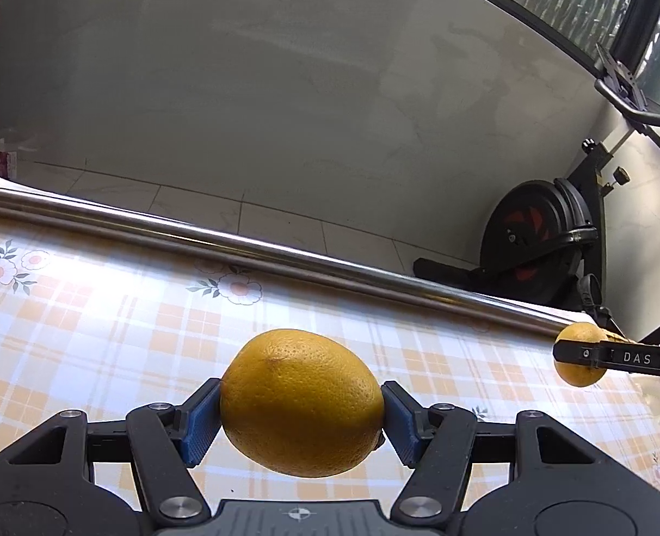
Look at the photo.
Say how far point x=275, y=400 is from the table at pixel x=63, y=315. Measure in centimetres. 23.8 cm
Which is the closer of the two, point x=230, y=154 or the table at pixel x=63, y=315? the table at pixel x=63, y=315
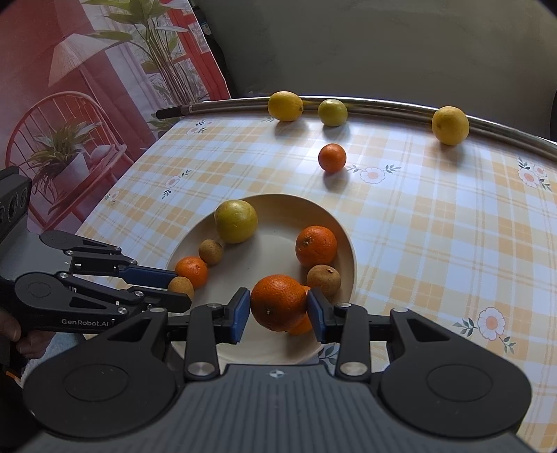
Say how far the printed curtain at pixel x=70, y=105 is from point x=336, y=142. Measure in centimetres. 82.3 cm
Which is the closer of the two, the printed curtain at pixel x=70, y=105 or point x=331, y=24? the printed curtain at pixel x=70, y=105
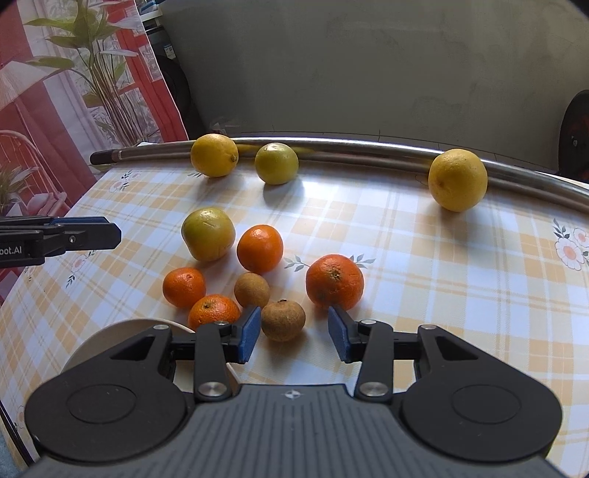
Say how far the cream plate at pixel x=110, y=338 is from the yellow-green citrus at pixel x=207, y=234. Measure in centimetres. 12.0 cm
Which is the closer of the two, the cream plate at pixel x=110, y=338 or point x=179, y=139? the cream plate at pixel x=110, y=338
